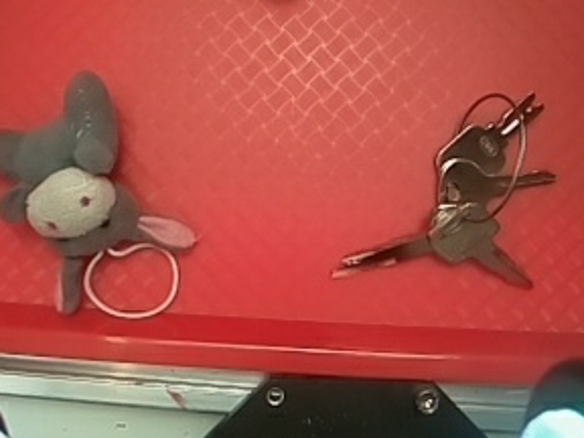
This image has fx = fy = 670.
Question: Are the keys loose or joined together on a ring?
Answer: Joined on a ring

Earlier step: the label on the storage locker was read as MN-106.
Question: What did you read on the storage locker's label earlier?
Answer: MN-106

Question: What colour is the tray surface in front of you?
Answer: Red

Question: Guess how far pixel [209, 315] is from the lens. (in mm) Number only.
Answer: 265

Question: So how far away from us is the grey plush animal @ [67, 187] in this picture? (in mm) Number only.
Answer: 238

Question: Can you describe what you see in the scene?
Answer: I see a red surface with a woven-looking pattern on it. A grey plush animal with a pale loop lies on the left, and a bunch of metal keys lies on the right. Below the red edge there is a metallic strip and a black bracket with screws.

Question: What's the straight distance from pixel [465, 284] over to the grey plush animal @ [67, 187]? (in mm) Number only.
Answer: 158

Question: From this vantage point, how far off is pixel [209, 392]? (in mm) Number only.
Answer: 264

